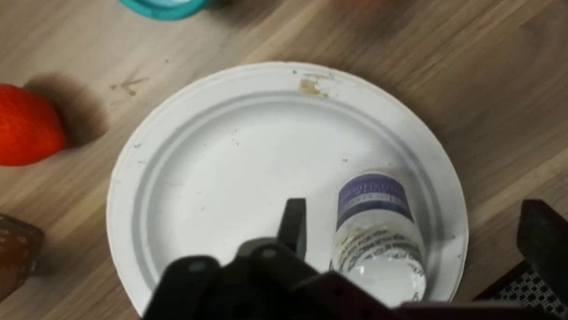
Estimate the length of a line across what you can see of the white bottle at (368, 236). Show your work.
Real span ≈ 4.3 cm
Edge pixels: (336, 232), (423, 243)
Apparent span = √((423 - 336)² + (243 - 232)²) = 88 px
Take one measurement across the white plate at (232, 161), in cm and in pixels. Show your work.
Real span ≈ 20.1 cm
Edge pixels: (108, 192), (457, 177)
Apparent span = √((457 - 108)² + (192 - 177)²) = 349 px
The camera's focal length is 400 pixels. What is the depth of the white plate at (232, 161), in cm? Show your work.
Depth = focal length · real span / apparent span = 400 · 20.1 / 349 = 23.0 cm
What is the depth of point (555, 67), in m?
0.23
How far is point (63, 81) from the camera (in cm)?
23.7
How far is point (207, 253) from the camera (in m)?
0.27
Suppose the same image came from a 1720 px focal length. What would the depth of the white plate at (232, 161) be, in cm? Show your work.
Depth = focal length · real span / apparent span = 1720 · 20.1 / 349 = 99.1 cm
